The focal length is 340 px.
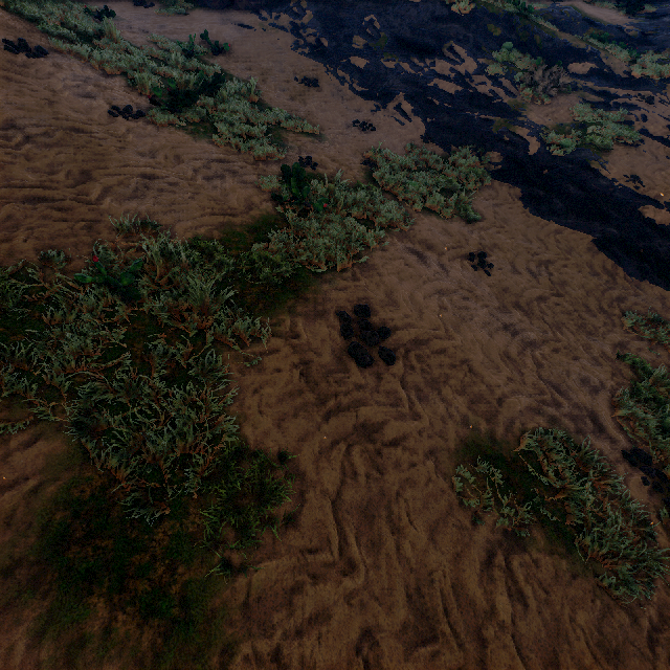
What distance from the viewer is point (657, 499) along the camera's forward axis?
335cm

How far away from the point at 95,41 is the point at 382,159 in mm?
6958

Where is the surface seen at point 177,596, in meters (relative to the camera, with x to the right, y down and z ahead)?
(-0.85, 1.41, 1.81)

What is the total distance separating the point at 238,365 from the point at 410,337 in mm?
1983

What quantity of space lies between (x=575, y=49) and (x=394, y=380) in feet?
46.2

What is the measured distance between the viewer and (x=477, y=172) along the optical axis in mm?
8195

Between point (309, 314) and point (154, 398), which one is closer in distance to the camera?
point (154, 398)

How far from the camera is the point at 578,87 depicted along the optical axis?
10.1 meters

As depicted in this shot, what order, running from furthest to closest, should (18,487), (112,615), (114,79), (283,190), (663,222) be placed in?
(663,222), (114,79), (283,190), (18,487), (112,615)

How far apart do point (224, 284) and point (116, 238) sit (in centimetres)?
118

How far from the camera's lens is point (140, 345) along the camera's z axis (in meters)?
2.77

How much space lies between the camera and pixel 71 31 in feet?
22.9

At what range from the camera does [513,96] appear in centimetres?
973

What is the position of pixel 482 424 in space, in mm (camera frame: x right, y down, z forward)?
(1445, 879, 3291)

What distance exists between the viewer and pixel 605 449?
3.58m

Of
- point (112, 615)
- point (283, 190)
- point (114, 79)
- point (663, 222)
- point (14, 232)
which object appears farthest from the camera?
point (663, 222)

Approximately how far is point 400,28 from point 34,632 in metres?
15.7

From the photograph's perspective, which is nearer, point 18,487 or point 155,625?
point 155,625

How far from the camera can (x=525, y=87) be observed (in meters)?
9.93

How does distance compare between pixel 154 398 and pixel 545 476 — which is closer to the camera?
pixel 154 398

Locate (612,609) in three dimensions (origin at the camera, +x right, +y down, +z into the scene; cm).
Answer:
(204, 202, 246)

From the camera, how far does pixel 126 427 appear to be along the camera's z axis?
7.54 feet

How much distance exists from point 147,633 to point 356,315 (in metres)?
3.02
